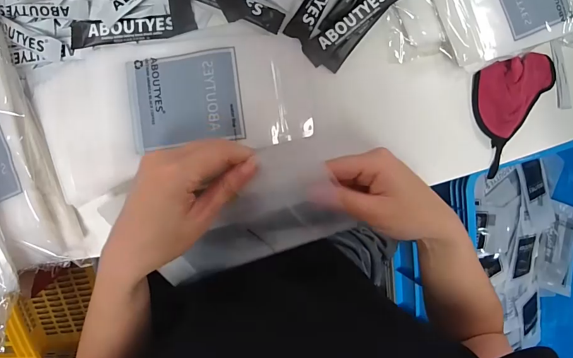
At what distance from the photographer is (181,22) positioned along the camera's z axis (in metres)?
0.335

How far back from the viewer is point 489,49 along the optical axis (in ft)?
1.144

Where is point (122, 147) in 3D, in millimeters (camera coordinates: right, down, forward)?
(-151, -26, 335)

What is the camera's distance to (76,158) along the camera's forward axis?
322 mm

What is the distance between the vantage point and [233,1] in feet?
1.104

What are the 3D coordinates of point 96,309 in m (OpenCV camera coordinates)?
(-0.150, 0.109, 0.274)

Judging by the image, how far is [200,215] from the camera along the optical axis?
256 millimetres

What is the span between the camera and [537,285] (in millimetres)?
830

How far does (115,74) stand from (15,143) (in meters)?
0.114

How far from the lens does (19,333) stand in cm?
40.6

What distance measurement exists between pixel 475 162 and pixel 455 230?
0.502 ft

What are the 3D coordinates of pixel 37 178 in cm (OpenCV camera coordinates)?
(-22.5, 0.5, 30.1)

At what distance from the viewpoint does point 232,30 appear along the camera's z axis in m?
0.349

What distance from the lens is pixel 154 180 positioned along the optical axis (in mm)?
236

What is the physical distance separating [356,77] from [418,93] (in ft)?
0.242
